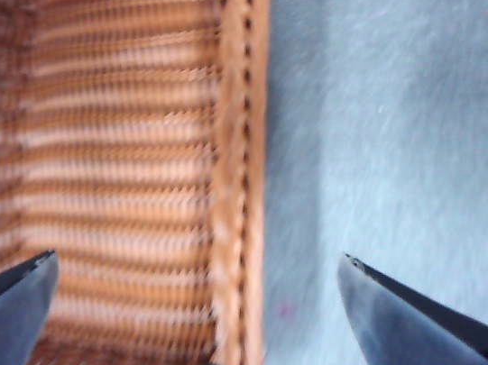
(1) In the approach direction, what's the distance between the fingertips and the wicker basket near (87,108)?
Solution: About 13.8 centimeters.
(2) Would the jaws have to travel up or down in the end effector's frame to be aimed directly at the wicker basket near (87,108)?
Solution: Up.
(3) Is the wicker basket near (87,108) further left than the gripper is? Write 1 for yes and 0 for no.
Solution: 1
